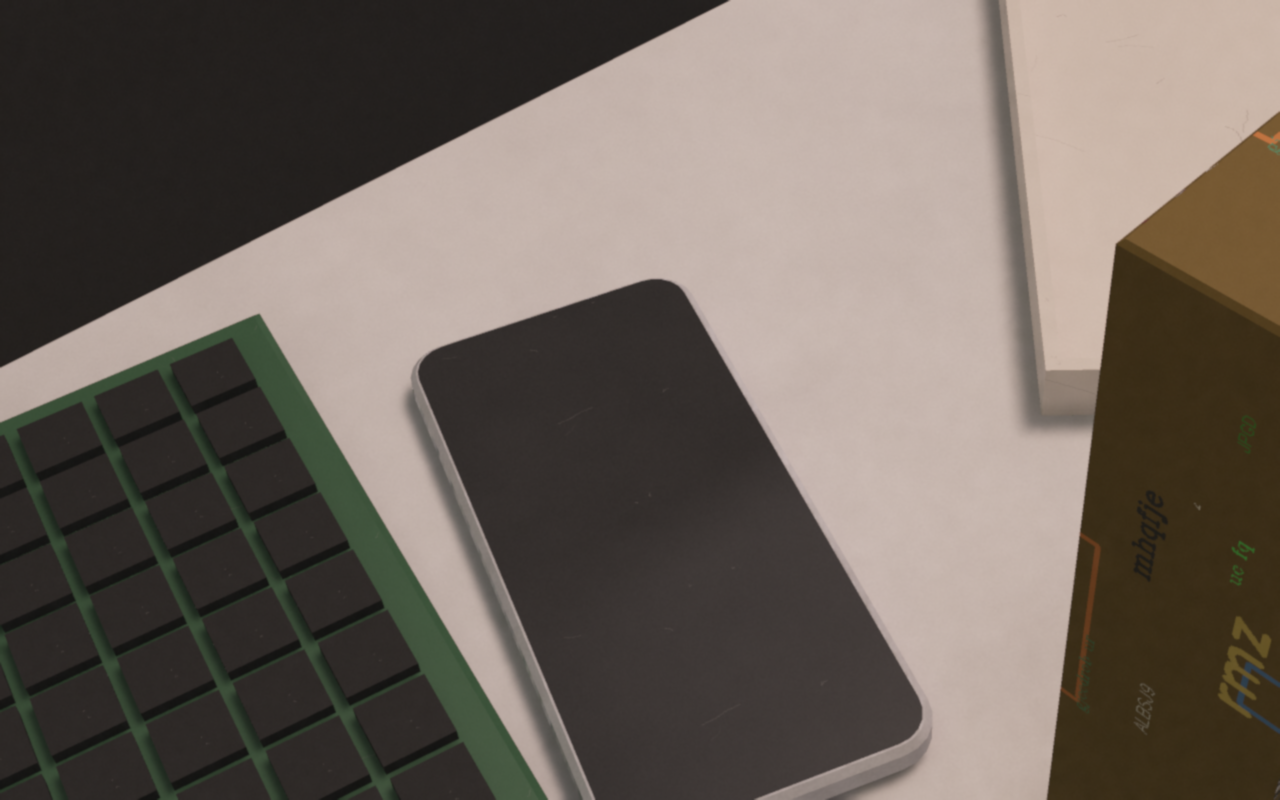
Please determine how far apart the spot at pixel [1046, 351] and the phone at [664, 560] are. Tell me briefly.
That's roughly 10.1 centimetres.

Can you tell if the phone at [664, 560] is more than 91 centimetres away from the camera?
Nope

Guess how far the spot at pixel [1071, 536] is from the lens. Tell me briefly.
The depth is 43.0 centimetres.

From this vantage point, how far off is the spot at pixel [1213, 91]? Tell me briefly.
Somewhere near 52.1 centimetres.

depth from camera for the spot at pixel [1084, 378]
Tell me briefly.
44.4 centimetres, roughly.

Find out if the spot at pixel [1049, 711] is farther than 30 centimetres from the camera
Yep

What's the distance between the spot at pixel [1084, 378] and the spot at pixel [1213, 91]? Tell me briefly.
Straight line: 12.1 centimetres.

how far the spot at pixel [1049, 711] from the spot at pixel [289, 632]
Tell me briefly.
That's roughly 15.8 centimetres.

